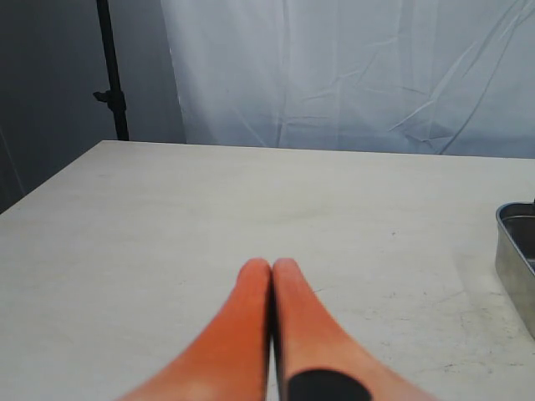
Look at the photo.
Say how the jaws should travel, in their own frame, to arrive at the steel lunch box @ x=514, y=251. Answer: In the end effector's own frame, reaching the steel lunch box @ x=514, y=251 takes a move of 20.9 cm to the right, 10.7 cm down and 21.0 cm forward.
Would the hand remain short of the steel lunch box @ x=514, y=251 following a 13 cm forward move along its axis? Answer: Yes.
